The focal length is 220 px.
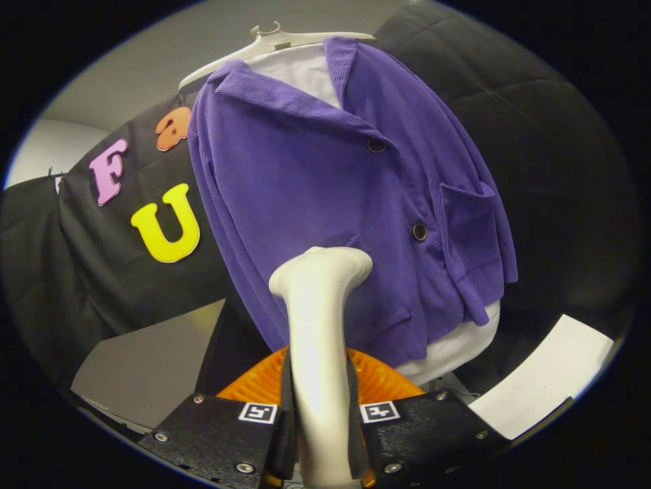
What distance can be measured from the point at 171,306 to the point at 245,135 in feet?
2.906

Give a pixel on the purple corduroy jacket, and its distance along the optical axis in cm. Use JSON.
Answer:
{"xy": [312, 197], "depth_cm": 24.5}

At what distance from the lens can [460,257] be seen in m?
0.264

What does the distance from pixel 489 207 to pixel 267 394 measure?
1.081ft

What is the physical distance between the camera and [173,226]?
74.6 cm

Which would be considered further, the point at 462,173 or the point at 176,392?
the point at 462,173

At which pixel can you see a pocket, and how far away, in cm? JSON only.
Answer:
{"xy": [471, 224], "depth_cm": 25.3}

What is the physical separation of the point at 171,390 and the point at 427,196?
1.318ft

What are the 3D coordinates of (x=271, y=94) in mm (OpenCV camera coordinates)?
(-62, -210, 204)

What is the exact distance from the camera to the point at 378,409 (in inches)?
2.33

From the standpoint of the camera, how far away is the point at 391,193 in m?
0.241

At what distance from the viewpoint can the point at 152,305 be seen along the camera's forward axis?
71.1 centimetres

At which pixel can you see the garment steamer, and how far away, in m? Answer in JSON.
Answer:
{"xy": [319, 339], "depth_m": 0.115}

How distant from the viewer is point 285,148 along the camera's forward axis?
0.761ft

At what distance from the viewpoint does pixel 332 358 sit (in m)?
0.107

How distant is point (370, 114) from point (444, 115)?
0.393 ft

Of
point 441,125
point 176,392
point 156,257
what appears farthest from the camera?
point 156,257

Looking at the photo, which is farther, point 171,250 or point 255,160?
point 171,250

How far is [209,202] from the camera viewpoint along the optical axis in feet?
0.861

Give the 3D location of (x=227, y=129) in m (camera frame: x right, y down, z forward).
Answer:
(-0.119, -0.166, 0.222)
